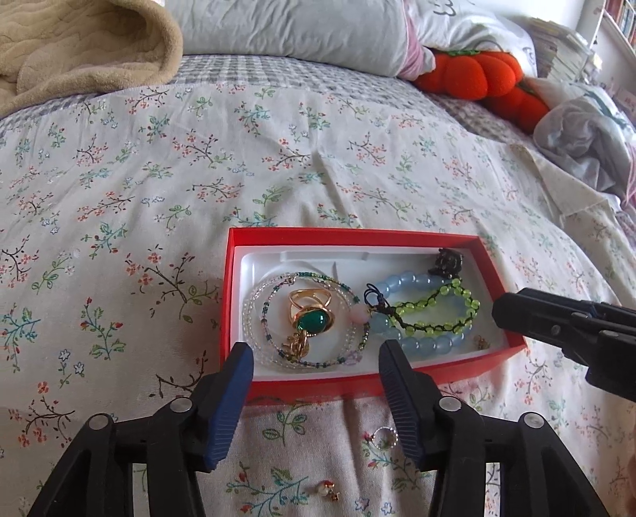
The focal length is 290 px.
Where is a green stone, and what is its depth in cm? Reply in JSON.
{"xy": [314, 322], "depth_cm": 15.1}
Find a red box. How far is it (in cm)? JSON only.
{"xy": [349, 386], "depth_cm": 13.7}
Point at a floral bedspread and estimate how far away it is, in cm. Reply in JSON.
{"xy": [124, 191], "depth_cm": 24.5}
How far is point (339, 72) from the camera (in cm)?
55.3
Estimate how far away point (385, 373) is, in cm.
10.2
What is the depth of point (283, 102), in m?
0.352
